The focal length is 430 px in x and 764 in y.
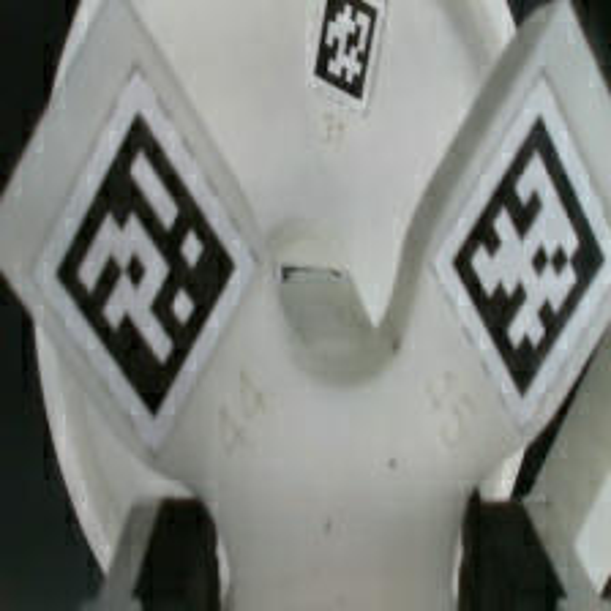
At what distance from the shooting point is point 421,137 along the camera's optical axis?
17.7cm

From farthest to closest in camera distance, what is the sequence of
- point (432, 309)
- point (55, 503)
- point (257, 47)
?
point (55, 503)
point (257, 47)
point (432, 309)

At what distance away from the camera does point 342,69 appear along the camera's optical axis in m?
0.17

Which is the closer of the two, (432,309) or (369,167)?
(432,309)

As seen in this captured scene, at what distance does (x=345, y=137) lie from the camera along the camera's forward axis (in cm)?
17.4

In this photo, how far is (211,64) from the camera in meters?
0.16

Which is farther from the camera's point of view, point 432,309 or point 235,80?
point 235,80

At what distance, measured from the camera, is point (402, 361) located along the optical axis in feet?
0.20

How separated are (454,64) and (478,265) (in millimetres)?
129

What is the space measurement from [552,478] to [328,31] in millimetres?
154

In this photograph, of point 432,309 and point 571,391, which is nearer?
point 432,309

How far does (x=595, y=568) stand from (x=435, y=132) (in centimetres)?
12.5

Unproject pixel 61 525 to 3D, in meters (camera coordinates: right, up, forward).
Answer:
(-0.110, -0.056, 0.191)

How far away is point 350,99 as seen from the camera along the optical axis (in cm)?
17.2

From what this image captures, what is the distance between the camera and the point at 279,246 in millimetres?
175

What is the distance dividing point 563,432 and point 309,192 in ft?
0.45

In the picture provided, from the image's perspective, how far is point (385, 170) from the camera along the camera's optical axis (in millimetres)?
178

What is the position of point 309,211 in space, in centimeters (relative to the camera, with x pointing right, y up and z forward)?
(0.0, 2.1, 17.7)

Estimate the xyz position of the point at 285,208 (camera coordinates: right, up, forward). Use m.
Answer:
(-0.010, 0.021, 0.175)

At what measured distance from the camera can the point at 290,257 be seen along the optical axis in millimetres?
174

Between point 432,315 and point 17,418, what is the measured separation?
18.8 centimetres

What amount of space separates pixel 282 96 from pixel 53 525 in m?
0.15

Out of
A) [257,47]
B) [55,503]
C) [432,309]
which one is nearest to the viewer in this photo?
[432,309]
